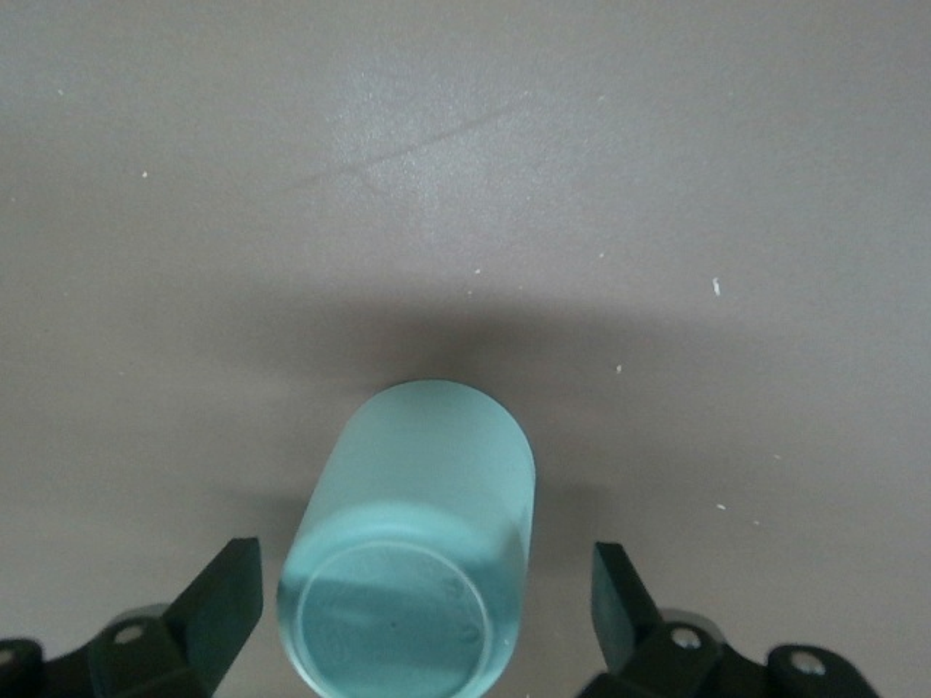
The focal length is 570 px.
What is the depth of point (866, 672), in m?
0.210
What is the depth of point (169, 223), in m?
0.191
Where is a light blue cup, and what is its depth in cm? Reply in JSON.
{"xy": [405, 570], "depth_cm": 12.1}
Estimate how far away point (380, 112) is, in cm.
18.1
